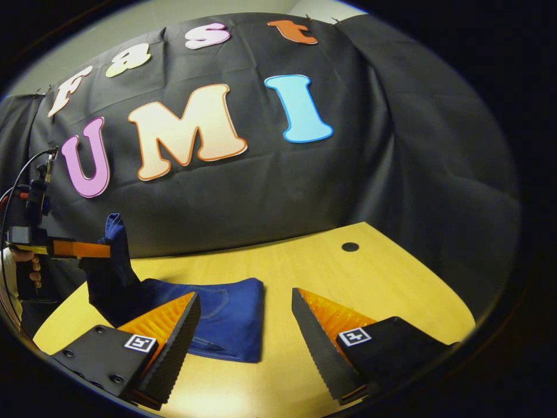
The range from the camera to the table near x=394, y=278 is three hundred fifty-five millimetres.
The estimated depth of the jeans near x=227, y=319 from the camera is two hundred eighty-three millimetres.
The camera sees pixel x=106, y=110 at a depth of three hundred forty-nine millimetres.
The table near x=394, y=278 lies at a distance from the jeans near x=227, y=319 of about three hundred ninety millimetres.
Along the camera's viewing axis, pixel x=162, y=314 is eighty-five millimetres out.
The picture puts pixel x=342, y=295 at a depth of three hundred fifty-one millimetres.
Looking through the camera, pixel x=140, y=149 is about four hundred fifty-two millimetres away.
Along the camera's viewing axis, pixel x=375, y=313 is two hundred seventy-four millimetres out.
